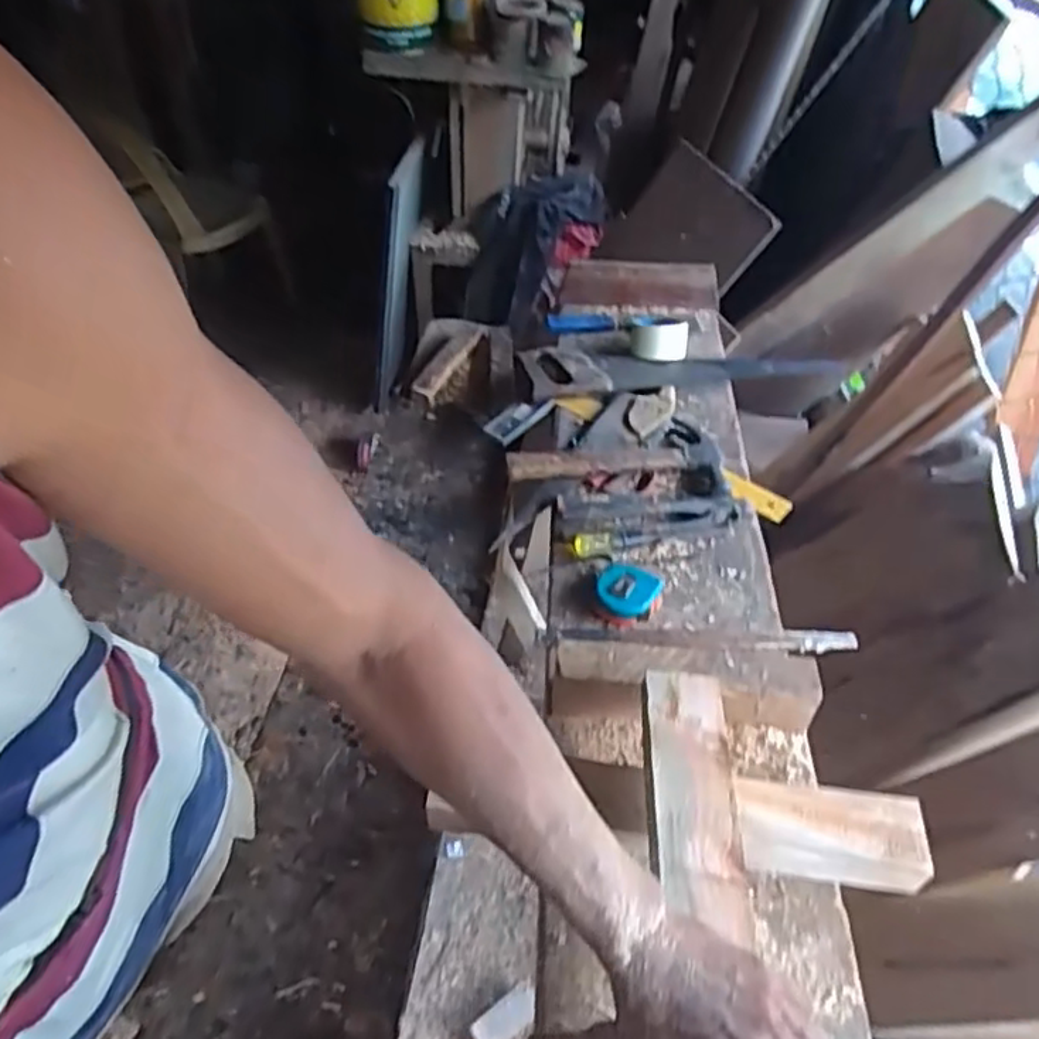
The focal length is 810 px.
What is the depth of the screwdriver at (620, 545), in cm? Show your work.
Edge pixels: (567, 546), (662, 540)
Actual size across the view ≈ 11.5 cm
Size in the image = √((662 − 567)² + (546 − 540)²) = 95 px
Depth = focal length × actual size / size in the image = 810 × 11.5 / 95 = 98.1 cm
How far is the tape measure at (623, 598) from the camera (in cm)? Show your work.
Edge pixels: (591, 590), (664, 590)
Actual size across the view ≈ 8.2 cm
Size in the image = 664 − 591 = 73 px
Depth = focal length × actual size / size in the image = 810 × 8.2 / 73 = 91.0 cm
